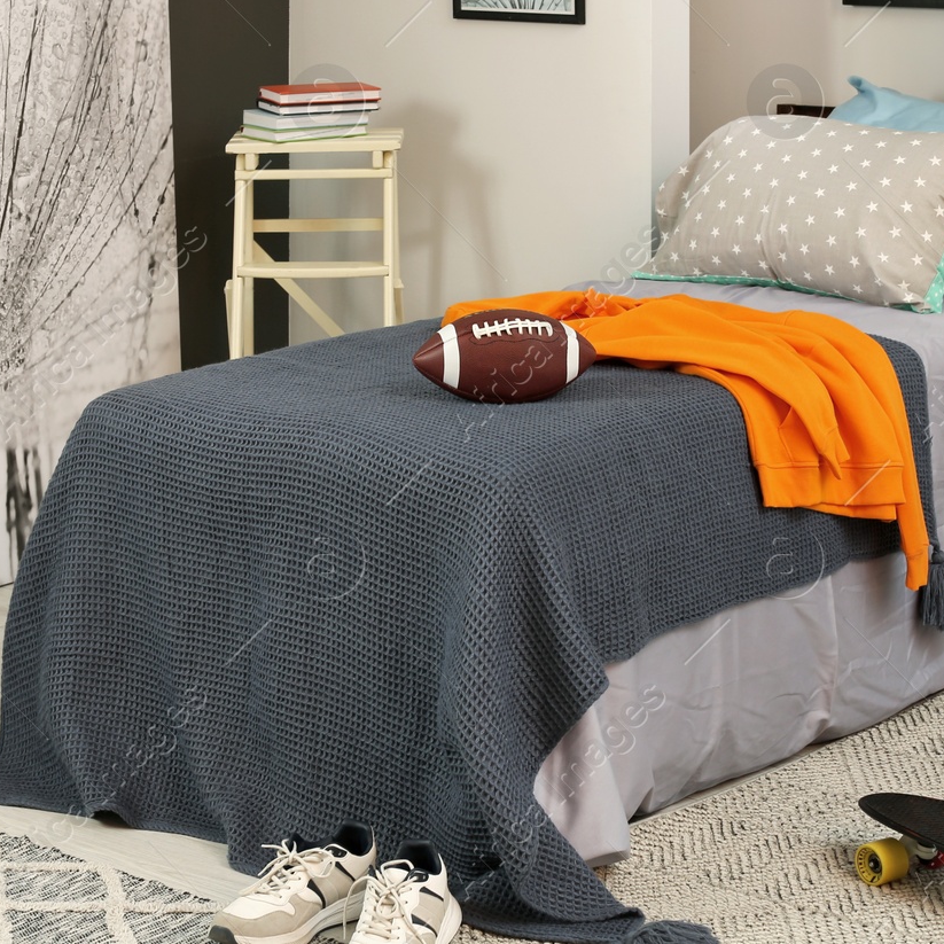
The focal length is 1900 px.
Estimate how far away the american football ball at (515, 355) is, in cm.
289.3
